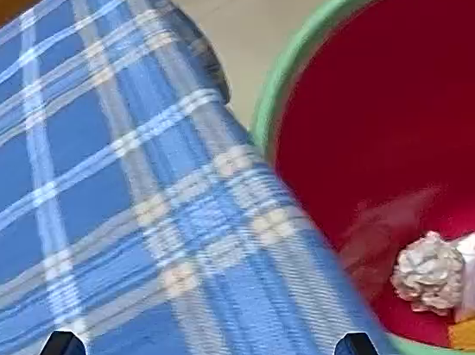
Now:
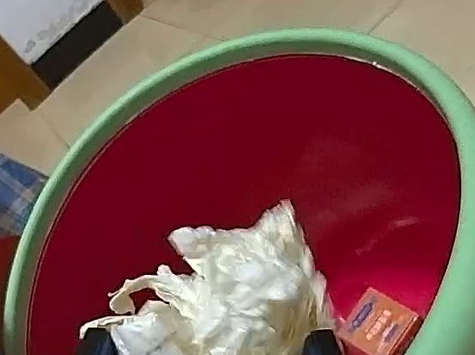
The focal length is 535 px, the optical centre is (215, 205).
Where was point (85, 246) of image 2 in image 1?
[325, 97]
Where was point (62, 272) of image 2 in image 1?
[303, 116]
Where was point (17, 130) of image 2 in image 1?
hidden
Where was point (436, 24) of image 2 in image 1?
out of view
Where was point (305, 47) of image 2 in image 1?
out of view
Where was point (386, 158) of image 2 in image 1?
out of view
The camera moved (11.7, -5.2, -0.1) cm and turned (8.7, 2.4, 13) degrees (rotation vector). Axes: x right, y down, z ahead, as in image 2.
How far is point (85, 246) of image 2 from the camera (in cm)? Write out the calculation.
In image 1: (325, 97)
Lens distortion: small
With the camera's turn undone = (325, 97) rotated by (-8.7, -2.4, -13) degrees = (283, 161)
Disparity in x = 283 - 85 = 198 px
Pixels from centre = 283 - 215 = 68 px
Depth = (focal length * move right - pixels from centre * move ahead) / disparity = (535 * 11.7 - 68 * (-0.1)) / 198 = (6259.5 - (-6.8)) / 198 = 6266.3 / 198 = 31.6 cm
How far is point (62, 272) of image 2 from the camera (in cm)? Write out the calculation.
In image 1: (303, 116)
Lens distortion: too large to triangulate
Estimated depth ~ 29.7 cm
